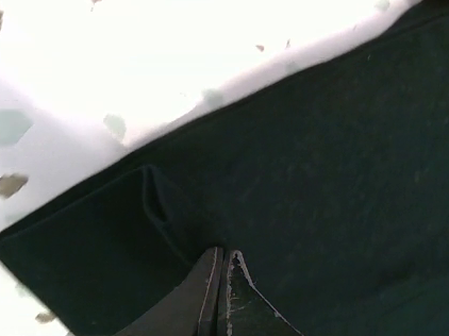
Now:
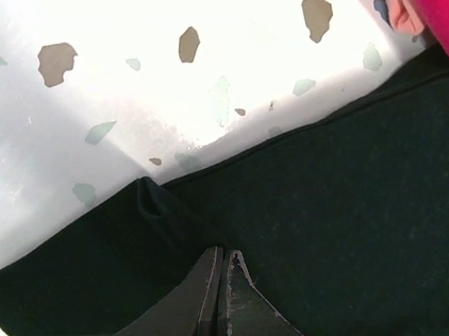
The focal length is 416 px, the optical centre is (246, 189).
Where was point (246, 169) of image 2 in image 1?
[265, 104]
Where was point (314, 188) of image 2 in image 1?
[328, 125]
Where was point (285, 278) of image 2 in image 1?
[303, 214]
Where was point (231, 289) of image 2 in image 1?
on the gripper
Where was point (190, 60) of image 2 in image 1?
out of view
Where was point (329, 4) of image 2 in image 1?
out of view
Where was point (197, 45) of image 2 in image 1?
out of view
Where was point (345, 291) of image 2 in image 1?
[358, 230]
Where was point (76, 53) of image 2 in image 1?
out of view
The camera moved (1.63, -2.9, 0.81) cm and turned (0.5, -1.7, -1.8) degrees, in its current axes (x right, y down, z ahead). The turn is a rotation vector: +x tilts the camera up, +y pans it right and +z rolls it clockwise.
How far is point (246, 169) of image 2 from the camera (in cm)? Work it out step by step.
Same point in image 1: (265, 104)
Lens distortion: small
With the camera's turn undone = (265, 104) rotated by (-0.5, 1.7, 1.8) degrees = (280, 108)
Disparity in y = 108 - 169 = -61 px
Pixels from centre = 108 - 189 = -81 px
Depth = (focal length * move down - pixels from centre * move ahead) / disparity = (416 * (-2.9) - (-81) * 0.81) / (-61) = (-1206.4 - (-65.61)) / (-61) = -1140.79 / (-61) = 18.7 cm
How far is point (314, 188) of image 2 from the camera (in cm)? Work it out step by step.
Same point in image 1: (328, 125)
Lens distortion: small
With the camera's turn undone = (328, 125) rotated by (-0.5, 1.7, 1.8) degrees = (343, 131)
Disparity in y = 131 - 188 = -57 px
Pixels from centre = 131 - 189 = -58 px
Depth = (focal length * move down - pixels from centre * move ahead) / disparity = (416 * (-2.9) - (-58) * 0.81) / (-57) = (-1206.4 - (-46.98)) / (-57) = -1159.42 / (-57) = 20.3 cm
